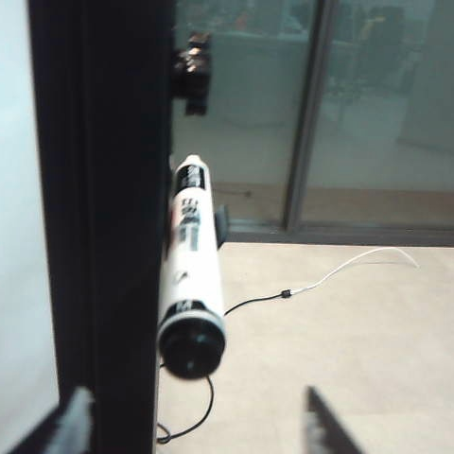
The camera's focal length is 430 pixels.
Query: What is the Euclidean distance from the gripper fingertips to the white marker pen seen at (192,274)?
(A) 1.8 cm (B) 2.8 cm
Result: B
